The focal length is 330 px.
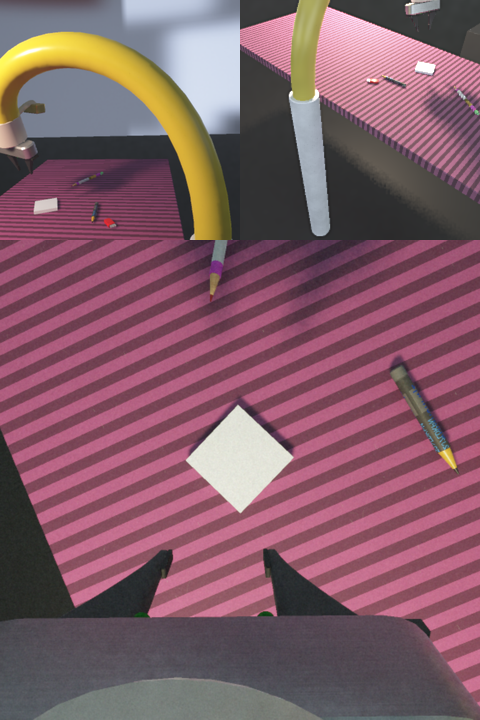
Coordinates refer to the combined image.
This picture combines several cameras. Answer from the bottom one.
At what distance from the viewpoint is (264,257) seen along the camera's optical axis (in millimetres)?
276

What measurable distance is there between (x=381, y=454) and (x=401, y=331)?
103mm

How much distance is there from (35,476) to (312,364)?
0.258 m

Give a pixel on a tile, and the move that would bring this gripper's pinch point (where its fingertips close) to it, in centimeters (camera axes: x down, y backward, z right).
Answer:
(239, 459), offset (-5.2, -11.6, 1.0)

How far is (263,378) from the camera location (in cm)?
27.5

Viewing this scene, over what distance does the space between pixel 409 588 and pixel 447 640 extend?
5.2 cm

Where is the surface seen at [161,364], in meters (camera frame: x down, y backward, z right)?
(-0.099, -0.280, -0.068)

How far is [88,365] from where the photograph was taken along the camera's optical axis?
0.284 metres

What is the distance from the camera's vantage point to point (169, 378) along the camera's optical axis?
28.0 cm

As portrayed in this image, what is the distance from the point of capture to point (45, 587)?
3.600ft

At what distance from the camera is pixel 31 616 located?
1.099m

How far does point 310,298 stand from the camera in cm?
27.4

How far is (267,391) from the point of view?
27.5 centimetres

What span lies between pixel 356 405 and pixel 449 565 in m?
0.152

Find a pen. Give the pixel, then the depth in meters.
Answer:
(423,415), 0.257 meters

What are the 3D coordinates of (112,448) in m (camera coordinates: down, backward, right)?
(-0.027, -0.282, -0.110)
